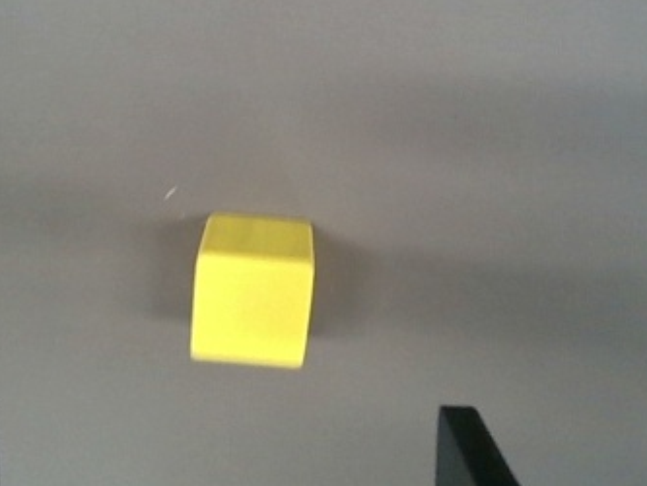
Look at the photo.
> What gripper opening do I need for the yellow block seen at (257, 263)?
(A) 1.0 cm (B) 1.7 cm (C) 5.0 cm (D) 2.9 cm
C
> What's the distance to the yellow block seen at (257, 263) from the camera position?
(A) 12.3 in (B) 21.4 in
A
